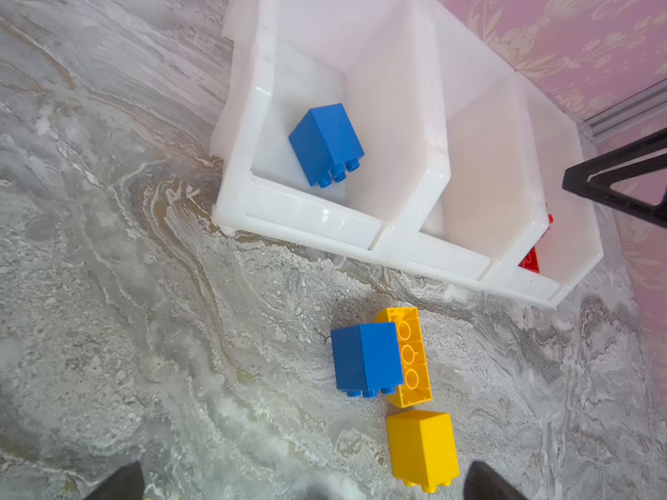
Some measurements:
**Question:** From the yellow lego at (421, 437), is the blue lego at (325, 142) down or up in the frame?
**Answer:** Up.

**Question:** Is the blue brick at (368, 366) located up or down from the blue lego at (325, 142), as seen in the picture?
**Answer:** Down.

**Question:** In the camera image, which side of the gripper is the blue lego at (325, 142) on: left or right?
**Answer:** Right.

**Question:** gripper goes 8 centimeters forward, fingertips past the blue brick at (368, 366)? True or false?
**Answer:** False.

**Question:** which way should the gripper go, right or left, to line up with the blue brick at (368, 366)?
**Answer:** Right.

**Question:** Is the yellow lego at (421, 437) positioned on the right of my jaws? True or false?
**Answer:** True.

